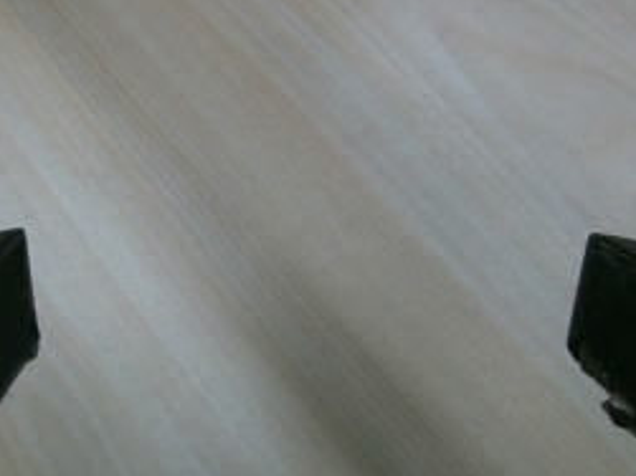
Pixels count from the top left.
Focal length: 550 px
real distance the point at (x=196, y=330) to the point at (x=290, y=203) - 2 inches
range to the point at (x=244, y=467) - 6 inches
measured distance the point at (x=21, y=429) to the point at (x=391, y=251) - 5 inches
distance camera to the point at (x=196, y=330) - 7 inches
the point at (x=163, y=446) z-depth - 6 inches
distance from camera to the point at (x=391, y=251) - 7 inches
